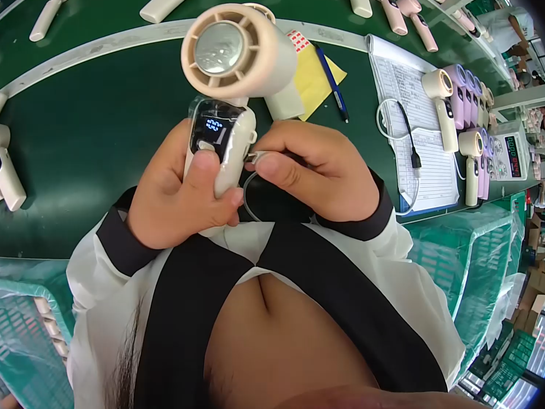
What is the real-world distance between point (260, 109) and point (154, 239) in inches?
7.72

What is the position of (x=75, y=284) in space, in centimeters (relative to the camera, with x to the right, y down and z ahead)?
(-22.4, 9.5, 17.4)

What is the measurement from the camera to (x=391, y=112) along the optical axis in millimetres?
315

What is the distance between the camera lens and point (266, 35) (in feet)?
0.277

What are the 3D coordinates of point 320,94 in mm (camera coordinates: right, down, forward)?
(70, -152, 285)

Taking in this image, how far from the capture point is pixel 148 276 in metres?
0.165

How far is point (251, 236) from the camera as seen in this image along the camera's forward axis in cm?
21.4

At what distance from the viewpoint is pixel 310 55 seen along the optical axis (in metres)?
0.278

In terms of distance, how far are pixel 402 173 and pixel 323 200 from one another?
0.255m

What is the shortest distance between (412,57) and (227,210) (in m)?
0.466

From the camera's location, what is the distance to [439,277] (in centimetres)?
39.3

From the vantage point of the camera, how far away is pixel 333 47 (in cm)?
28.6

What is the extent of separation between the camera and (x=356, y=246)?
206mm

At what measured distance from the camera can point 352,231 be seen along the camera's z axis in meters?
0.210

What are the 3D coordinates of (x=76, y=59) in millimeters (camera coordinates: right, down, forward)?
(-289, -230, 189)

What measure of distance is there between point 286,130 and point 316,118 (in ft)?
0.539
